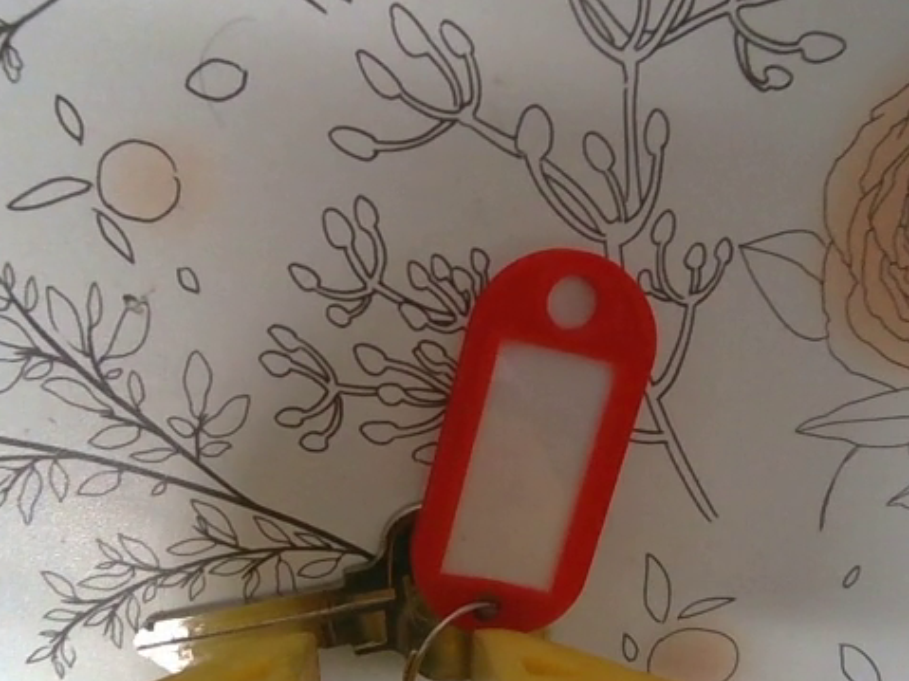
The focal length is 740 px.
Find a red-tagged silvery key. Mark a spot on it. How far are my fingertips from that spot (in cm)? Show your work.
Where the fingertips would meet: pixel (396, 664), depth ~ 9.3 cm
Red-tagged silvery key: pixel (534, 437), depth ~ 8.9 cm
Ahead = object depth - fingertip depth = 8.9 - 9.3 = -0.4 cm
Right of the fingertips ~ 1.6 cm
Down from the fingertips ~ -2.9 cm
Total distance = sqrt(ahead**2 + right**2 + down**2) = sqrt((-0.4)**2 + 1.6**2 + (-2.9)**2) = 3.3 cm
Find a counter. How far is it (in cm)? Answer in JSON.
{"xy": [61, 118], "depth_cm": 7.9}
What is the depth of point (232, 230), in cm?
8.3
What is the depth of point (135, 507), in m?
0.091
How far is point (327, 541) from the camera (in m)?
0.094
